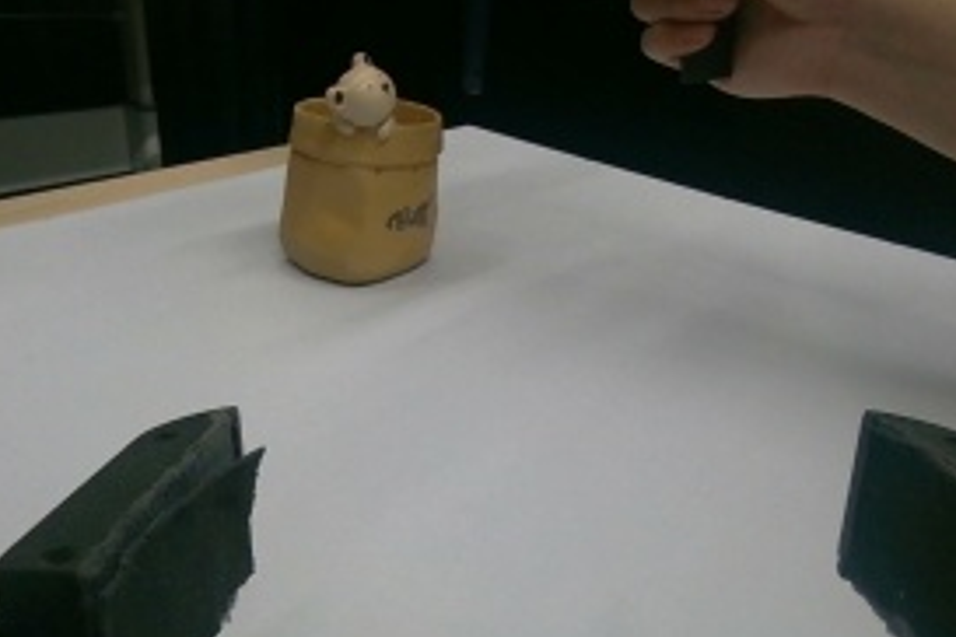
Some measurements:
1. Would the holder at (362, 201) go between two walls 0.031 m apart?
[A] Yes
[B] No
[B]
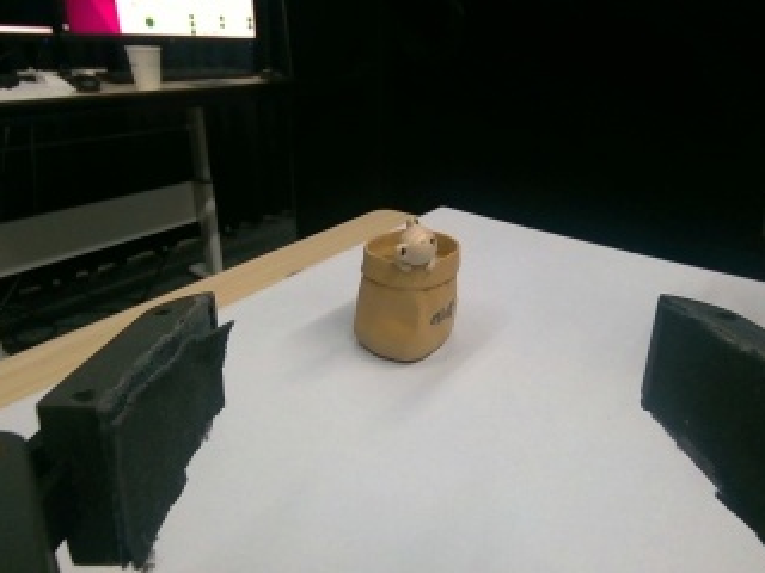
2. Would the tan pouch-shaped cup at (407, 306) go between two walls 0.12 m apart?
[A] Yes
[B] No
[A]
